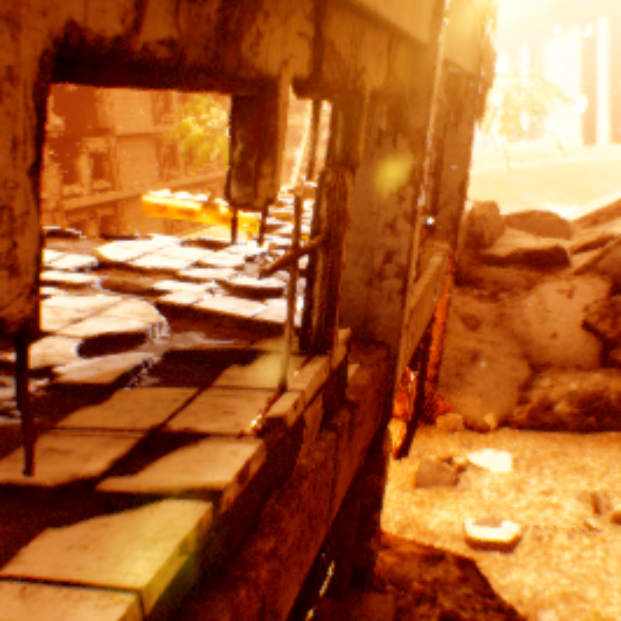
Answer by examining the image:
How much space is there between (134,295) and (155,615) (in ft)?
16.1

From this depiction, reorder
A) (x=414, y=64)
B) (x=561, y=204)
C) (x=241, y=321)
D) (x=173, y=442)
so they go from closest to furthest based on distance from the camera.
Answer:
(x=173, y=442), (x=414, y=64), (x=241, y=321), (x=561, y=204)

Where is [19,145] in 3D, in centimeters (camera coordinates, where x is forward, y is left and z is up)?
(138, 53, 31)

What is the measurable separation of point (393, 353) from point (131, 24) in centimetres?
466

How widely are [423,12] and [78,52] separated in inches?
156

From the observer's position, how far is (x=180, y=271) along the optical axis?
7.71m

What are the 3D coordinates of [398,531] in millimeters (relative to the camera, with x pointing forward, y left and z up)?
(8390, -980, -2388)

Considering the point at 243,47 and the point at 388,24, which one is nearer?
the point at 243,47

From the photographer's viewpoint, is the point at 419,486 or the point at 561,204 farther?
the point at 561,204

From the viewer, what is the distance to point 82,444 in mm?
3434

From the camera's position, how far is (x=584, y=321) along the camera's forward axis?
1184 cm

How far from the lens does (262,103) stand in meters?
2.71

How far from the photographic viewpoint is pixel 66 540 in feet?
8.67

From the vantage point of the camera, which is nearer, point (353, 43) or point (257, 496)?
point (257, 496)

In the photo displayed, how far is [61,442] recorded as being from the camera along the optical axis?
3.48 meters

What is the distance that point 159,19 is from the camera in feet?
5.89

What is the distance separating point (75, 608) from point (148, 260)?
5.93 meters

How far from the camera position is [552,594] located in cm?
715

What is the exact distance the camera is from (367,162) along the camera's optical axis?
18.8ft

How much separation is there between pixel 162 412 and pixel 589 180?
65485mm

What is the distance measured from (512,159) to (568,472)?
6987 cm

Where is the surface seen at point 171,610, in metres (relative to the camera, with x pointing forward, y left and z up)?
(2.59, 0.46, -0.98)

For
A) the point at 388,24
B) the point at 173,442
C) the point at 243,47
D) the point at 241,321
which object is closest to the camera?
the point at 243,47
